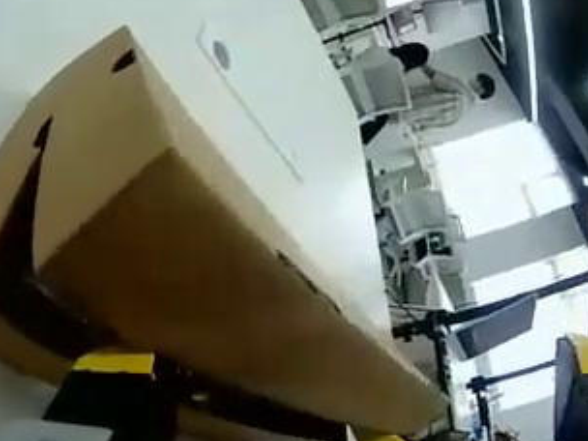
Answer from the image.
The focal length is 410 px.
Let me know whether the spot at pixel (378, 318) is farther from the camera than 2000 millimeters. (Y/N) N
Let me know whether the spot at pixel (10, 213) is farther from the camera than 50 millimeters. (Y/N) Y
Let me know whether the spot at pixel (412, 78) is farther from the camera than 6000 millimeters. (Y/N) N
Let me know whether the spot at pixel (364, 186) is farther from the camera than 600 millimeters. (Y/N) Y
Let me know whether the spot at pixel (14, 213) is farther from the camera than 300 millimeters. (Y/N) N
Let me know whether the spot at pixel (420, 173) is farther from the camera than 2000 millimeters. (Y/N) Y
